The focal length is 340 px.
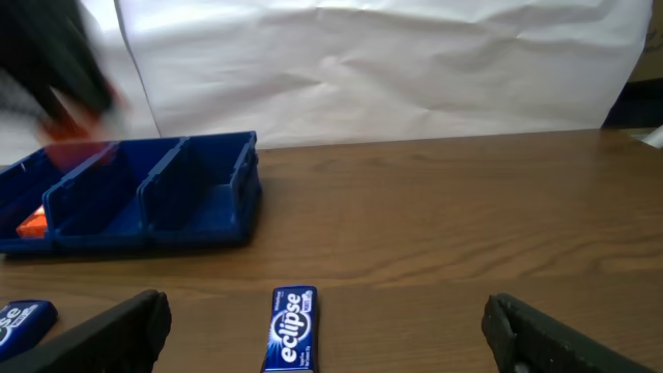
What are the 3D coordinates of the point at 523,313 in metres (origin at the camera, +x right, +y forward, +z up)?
(0.048, 0.083, -0.030)

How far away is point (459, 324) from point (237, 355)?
0.18 metres

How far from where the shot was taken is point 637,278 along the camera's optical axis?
1.025 feet

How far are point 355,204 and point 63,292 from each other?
0.33 meters

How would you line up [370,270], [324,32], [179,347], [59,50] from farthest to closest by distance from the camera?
1. [324,32]
2. [370,270]
3. [179,347]
4. [59,50]

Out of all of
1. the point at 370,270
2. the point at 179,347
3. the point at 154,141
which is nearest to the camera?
the point at 179,347

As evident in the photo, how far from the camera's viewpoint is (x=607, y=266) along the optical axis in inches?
12.87

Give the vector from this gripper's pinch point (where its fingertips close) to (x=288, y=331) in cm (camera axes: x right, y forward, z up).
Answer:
(-3.2, 15.8, -7.7)

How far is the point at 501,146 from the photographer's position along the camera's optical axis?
0.58 m

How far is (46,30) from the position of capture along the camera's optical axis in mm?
186

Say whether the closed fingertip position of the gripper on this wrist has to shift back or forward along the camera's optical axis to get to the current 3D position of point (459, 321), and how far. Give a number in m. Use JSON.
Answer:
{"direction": "forward", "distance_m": 0.182}

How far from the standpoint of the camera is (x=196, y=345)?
27.5 cm

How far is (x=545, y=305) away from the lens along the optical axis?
29.1 cm

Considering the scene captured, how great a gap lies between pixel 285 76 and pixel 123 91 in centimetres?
26.0

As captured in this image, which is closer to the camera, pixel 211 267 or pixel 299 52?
pixel 211 267

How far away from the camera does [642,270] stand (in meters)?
0.32

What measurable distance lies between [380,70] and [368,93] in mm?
40

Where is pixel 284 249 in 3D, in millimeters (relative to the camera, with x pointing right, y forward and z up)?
(-50, 374, -65)

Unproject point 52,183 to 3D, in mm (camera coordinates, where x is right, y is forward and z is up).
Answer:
(-374, 454, 8)

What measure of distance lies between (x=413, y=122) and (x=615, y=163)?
30.5cm

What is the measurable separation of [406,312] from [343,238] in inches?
4.60

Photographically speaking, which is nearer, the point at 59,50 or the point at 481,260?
the point at 59,50

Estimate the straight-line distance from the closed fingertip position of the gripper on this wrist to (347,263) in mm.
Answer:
254

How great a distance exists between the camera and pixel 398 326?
280 millimetres

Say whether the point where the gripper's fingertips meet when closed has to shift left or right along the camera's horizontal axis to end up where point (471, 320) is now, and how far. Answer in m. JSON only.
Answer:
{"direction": "right", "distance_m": 0.118}

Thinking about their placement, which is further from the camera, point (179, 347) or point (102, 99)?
point (179, 347)

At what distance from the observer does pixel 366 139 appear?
1.957 feet
